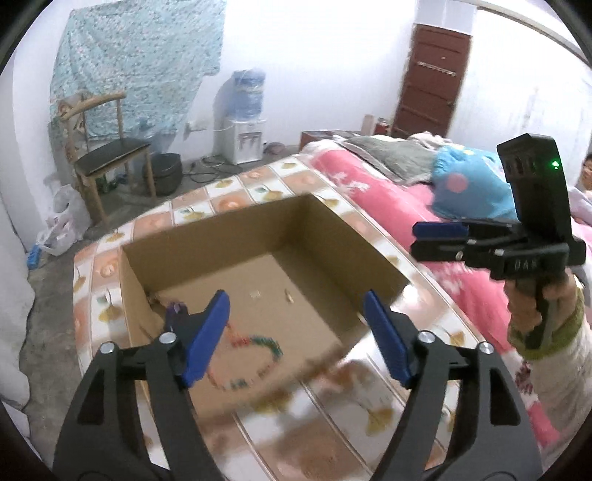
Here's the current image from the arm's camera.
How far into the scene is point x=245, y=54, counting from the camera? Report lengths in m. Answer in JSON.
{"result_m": 1.321}
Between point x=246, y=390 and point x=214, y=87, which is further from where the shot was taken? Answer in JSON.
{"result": "point x=214, y=87"}
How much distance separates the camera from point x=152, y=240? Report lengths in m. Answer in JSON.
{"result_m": 0.245}
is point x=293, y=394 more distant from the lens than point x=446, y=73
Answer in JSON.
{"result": false}
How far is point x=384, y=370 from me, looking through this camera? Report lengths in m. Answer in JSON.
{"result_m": 0.265}
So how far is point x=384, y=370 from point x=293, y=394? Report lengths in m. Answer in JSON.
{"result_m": 0.133}
